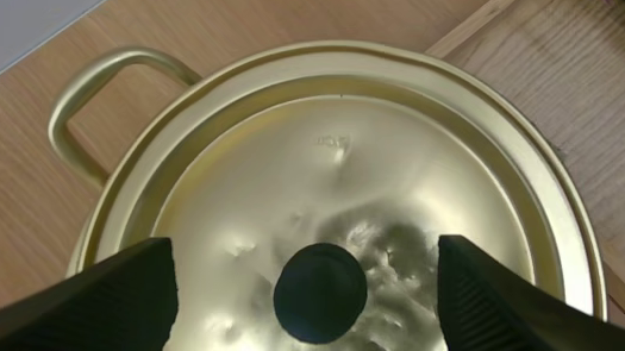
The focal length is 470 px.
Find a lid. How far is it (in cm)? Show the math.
Pixel: (372, 150)
Opposite edges: (85, 234), (592, 234)
Span in pixels = 592 − 85 = 507 px
Actual span ≈ 16.5 cm
Depth = focal length × actual span ÷ span in pixels = 470 × 16.5 ÷ 507 = 15.3 cm
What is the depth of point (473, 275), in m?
0.09
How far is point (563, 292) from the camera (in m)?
0.14
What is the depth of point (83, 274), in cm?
9.1
